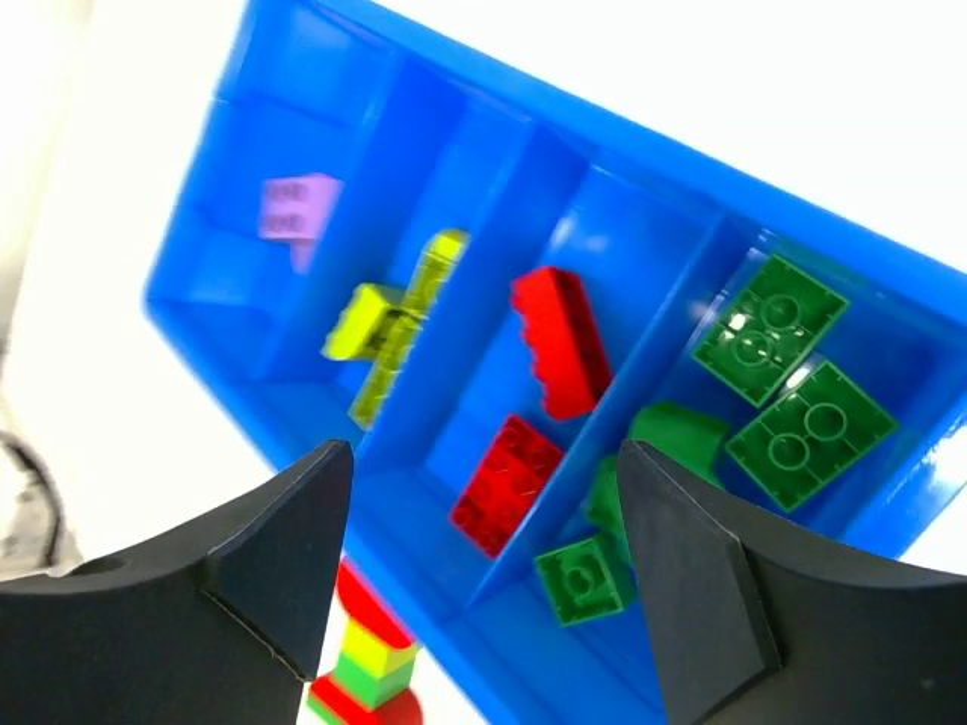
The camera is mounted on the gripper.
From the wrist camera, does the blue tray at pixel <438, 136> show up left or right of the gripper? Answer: left
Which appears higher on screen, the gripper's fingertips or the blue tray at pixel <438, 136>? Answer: the blue tray at pixel <438, 136>
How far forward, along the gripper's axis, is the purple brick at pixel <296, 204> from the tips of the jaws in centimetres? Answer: 18.5
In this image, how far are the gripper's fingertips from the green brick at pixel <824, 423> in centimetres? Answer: 12.9
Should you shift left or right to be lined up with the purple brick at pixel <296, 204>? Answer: left
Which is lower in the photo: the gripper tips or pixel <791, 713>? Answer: pixel <791, 713>
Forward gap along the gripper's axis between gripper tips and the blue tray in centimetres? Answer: 20.9
